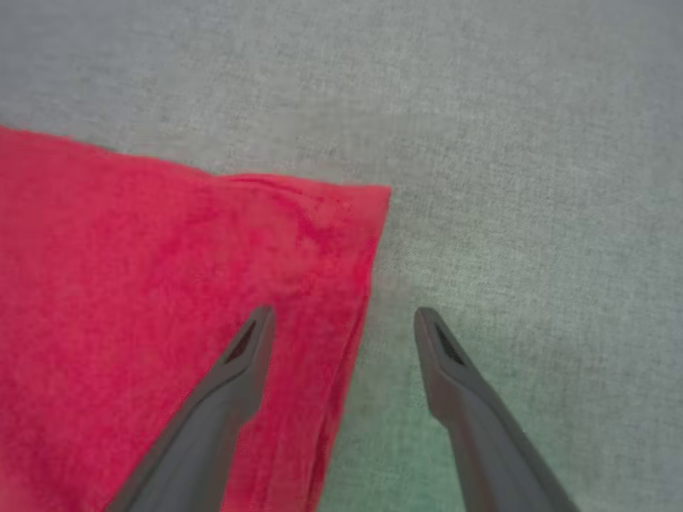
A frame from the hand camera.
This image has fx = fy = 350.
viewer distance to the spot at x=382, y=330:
123 millimeters
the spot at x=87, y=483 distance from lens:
104 millimeters
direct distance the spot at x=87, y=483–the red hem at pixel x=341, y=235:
112 millimeters
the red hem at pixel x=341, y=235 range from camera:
126 millimeters
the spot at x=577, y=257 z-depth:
134 millimeters
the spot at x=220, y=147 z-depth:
138 millimeters
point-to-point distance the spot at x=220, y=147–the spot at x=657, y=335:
183 millimeters
